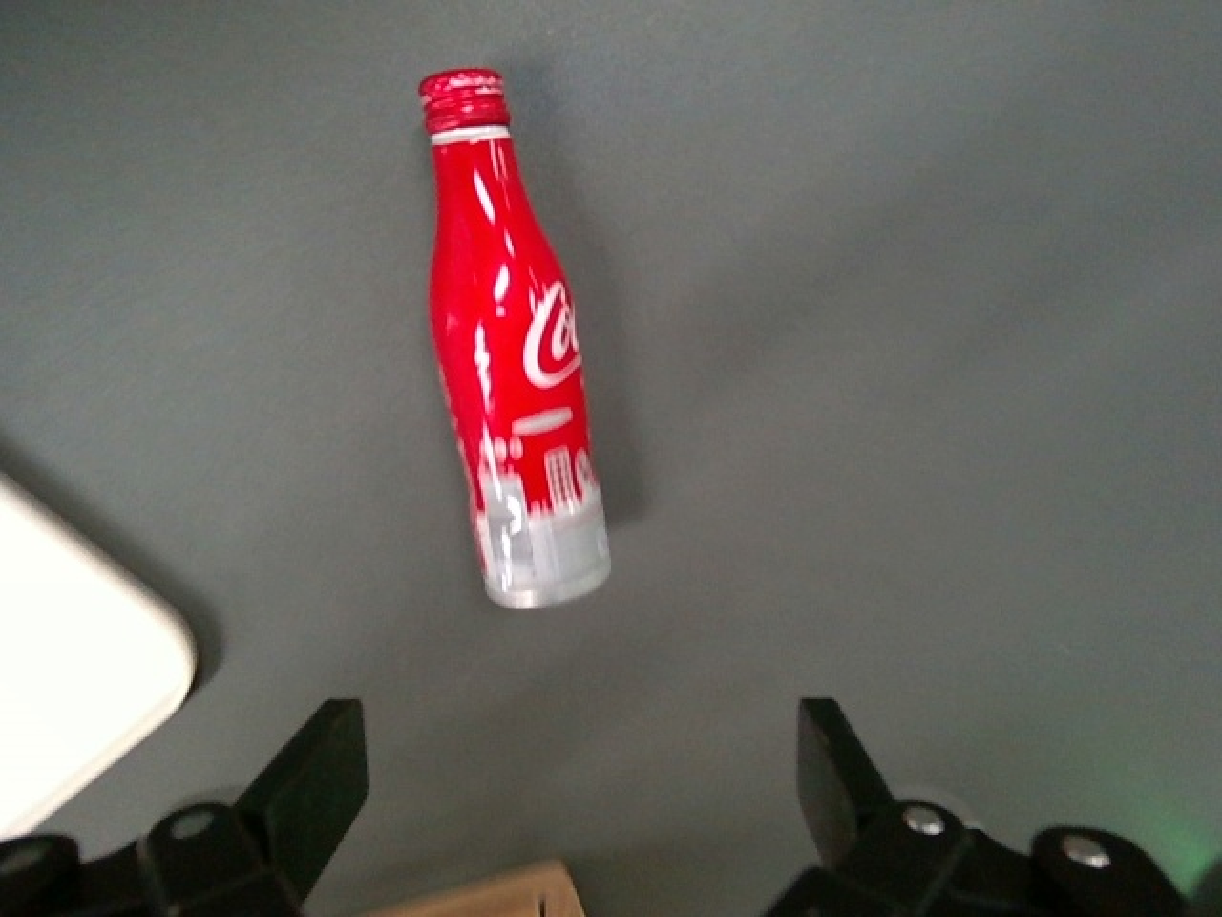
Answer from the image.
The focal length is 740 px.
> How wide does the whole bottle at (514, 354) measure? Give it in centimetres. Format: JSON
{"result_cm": 4.7}
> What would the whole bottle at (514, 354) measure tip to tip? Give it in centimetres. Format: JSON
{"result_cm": 17.8}
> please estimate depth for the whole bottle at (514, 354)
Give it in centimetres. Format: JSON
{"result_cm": 23.8}
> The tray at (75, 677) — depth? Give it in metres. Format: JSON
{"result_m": 0.307}
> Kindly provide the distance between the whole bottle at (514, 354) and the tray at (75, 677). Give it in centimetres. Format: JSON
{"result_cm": 24.3}
